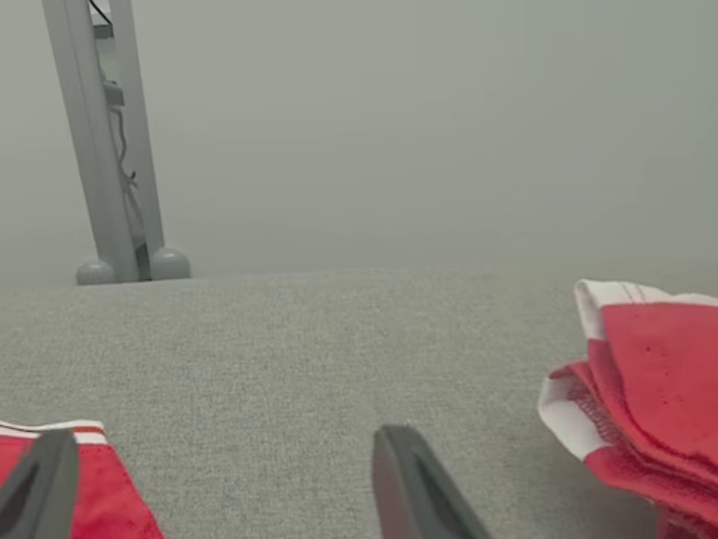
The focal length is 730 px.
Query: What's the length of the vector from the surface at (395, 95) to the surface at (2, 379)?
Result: 46.3 cm
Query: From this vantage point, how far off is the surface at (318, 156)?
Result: 69.8 cm
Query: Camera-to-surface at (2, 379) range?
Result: 31.0 cm
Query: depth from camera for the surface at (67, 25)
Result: 60.6 cm
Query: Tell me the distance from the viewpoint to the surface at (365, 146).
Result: 70.1 cm
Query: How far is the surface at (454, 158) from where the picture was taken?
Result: 72.0 cm
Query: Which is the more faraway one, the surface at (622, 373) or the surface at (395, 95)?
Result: the surface at (395, 95)
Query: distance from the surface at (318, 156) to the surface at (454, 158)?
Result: 12.4 cm
